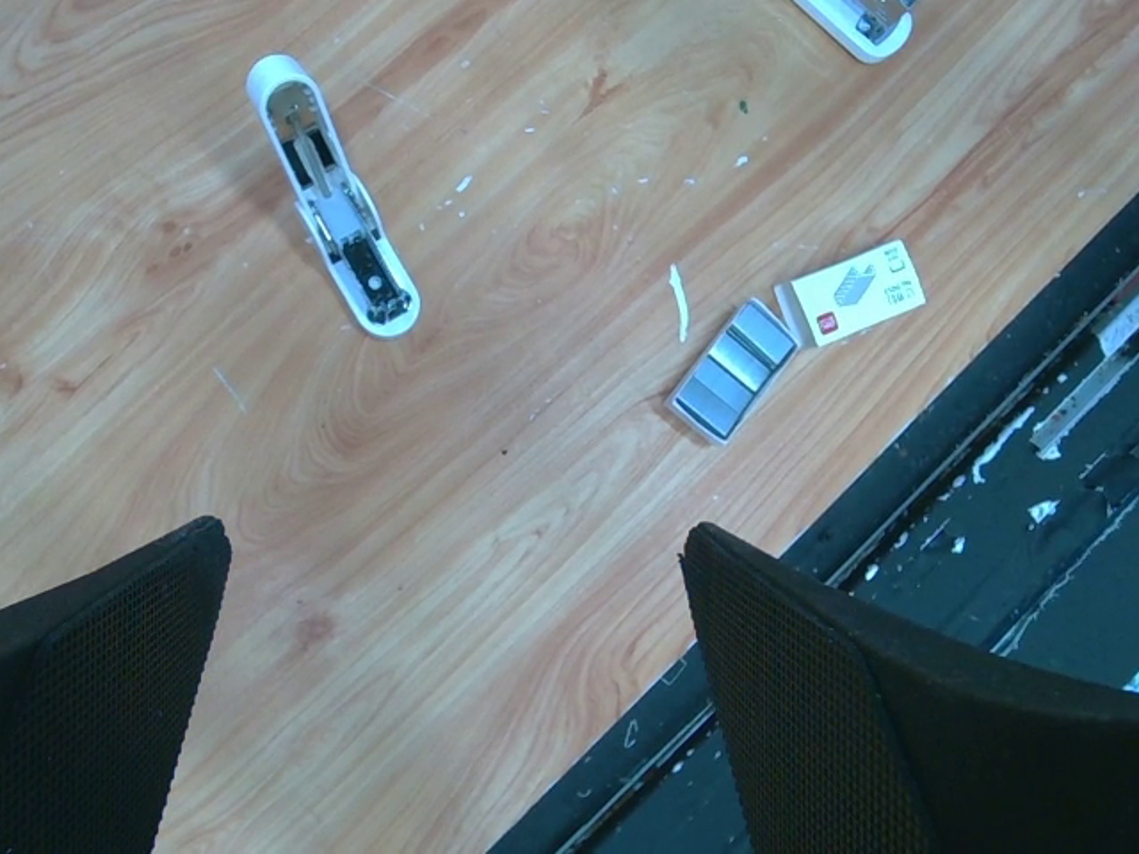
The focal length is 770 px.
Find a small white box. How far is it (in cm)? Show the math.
Pixel: (839, 301)
Opposite edges: (785, 322), (914, 272)
Size in the image = sqrt((914 - 785)^2 + (322 - 272)^2) = 138 px
Actual size: about 5.9 cm
Distance = focal length * actual size / size in the image = 770 * 5.9 / 138 = 32.9 cm
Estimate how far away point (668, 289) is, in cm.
33.6
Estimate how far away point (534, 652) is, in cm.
32.1
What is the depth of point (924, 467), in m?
0.345
